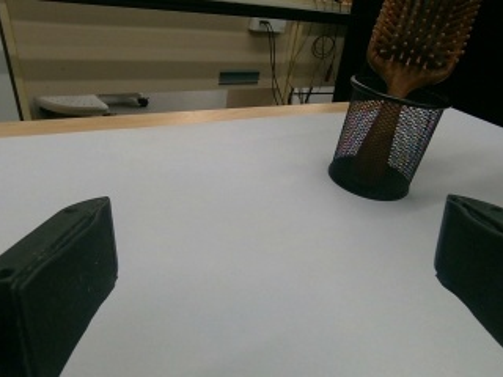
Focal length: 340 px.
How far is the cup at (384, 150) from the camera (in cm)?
31.7
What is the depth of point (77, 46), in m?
1.221
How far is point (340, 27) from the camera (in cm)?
165.1
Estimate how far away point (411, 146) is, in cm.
30.1
